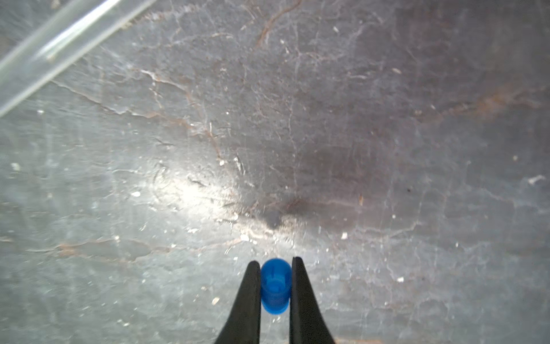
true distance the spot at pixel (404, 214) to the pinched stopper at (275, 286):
9.3 cm.
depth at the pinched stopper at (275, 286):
8.3 cm.
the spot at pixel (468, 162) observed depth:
11.2 cm.
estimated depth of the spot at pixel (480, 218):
12.1 cm.
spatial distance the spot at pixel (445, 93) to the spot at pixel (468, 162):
4.2 cm.
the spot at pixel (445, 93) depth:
10.3 cm.
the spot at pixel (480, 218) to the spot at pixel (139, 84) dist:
21.6 cm.
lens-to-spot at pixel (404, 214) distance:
12.1 cm.
